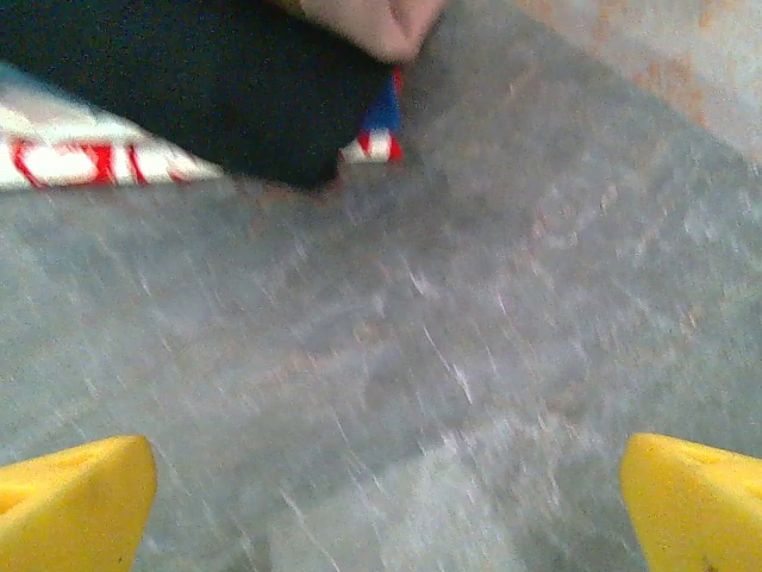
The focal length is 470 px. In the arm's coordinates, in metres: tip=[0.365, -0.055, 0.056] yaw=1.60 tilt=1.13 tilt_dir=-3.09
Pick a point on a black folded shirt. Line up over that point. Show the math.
Black folded shirt: pixel (179, 84)
Spot straight below the gripper: (397, 508)
Gap right in the image ≈ -0.057 m
Gap up in the image ≈ 0.097 m
Image right, in the arm's axes = (cos(yaw), sin(yaw)) = (cos(1.60), sin(1.60)) = (-0.029, 1.000)
Image up, in the arm's axes = (-sin(yaw), cos(yaw)) = (-1.000, -0.029)
Move = gap right * image right + gap up * image up = -0.057 * (-0.029, 1.000) + 0.097 * (-1.000, -0.029) = (-0.095, -0.060) m
Target = tip + move = (0.365, -0.055) + (-0.095, -0.060) = (0.270, -0.115) m
Length of the move = sqrt((-0.095)^2 + (-0.060)^2) = 0.112 m
Lined up to begin with (within 0.02 m)? 0.112 >= 0.02, so no
